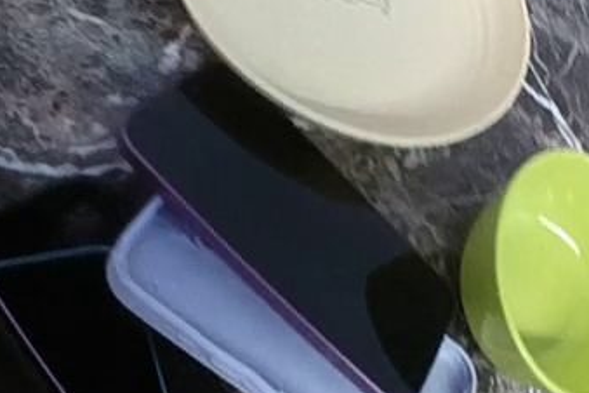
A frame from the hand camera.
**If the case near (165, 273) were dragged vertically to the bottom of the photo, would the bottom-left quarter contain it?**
yes

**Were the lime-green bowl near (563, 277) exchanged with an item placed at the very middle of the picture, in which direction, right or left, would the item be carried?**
right

